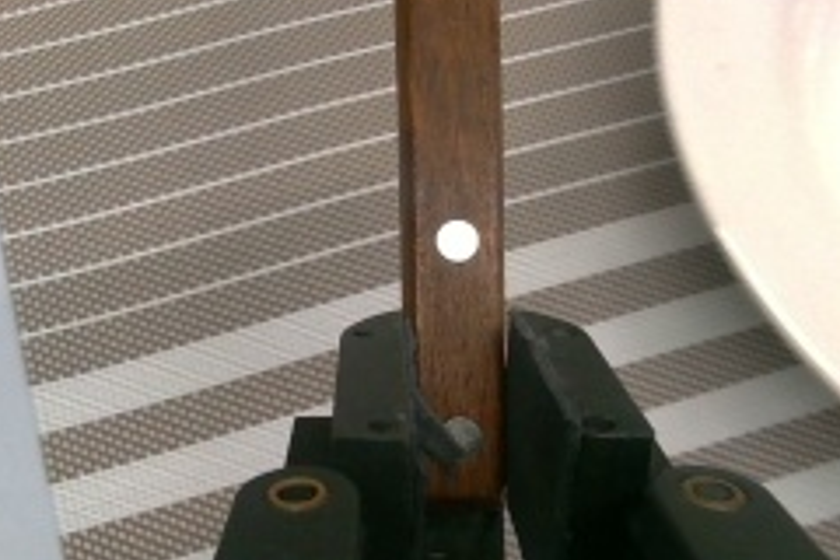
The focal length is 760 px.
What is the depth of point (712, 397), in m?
0.170
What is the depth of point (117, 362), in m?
0.172
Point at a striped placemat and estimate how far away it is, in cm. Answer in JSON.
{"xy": [183, 68], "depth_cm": 19.3}
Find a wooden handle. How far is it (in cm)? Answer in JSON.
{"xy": [449, 127], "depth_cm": 9.6}
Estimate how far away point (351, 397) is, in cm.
8.2
